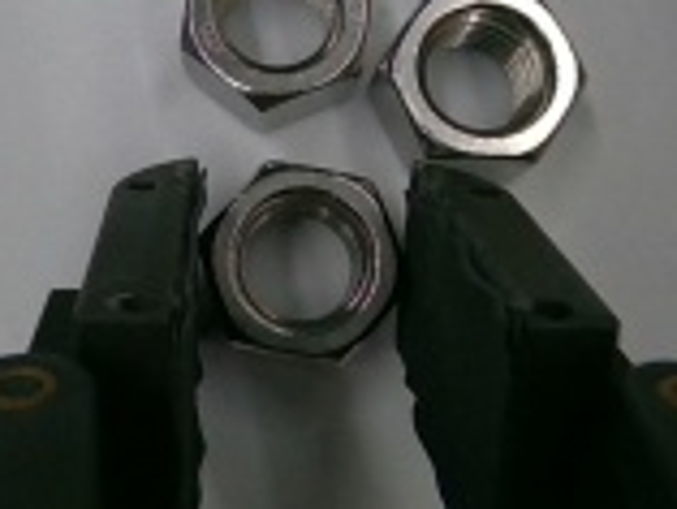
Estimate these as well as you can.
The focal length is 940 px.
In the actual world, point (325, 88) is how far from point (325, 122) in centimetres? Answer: 1.0 cm
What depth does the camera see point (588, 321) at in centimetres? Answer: 7.2 cm
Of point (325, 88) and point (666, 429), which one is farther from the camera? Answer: point (325, 88)
